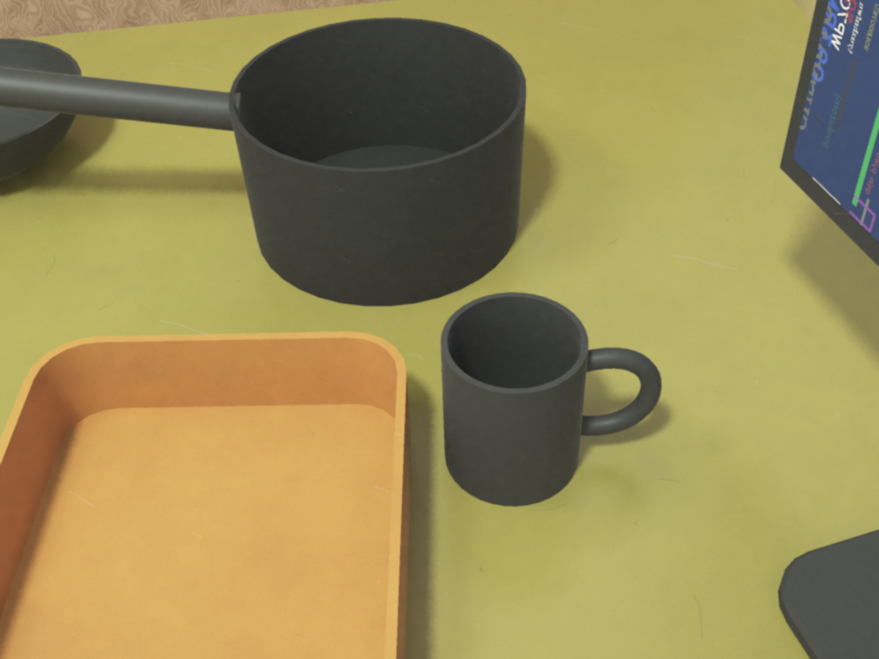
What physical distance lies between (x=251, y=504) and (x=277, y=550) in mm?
31

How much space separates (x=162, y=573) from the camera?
1.609 feet

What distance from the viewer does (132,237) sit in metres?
0.680

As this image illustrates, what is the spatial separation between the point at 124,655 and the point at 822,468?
1.097ft

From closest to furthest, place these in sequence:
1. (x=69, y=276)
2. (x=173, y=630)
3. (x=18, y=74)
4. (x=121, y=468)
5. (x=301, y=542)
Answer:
(x=173, y=630)
(x=301, y=542)
(x=121, y=468)
(x=18, y=74)
(x=69, y=276)

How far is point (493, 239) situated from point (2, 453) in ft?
0.952

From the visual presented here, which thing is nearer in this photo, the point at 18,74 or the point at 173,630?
the point at 173,630

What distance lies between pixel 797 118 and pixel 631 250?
0.163 meters

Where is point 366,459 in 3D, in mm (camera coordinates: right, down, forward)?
(-36, 64, 537)

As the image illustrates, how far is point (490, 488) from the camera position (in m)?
0.511

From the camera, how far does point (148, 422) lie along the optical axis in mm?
559

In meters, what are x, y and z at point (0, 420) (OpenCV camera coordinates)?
(-0.229, 0.048, 0.567)

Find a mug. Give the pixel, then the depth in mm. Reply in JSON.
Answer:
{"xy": [530, 423], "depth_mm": 478}

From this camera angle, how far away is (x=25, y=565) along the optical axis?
496 mm

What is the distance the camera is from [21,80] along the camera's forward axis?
600mm

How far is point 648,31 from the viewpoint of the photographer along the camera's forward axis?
2.815 feet

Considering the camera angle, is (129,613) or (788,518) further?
(788,518)

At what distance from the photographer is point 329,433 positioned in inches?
21.65
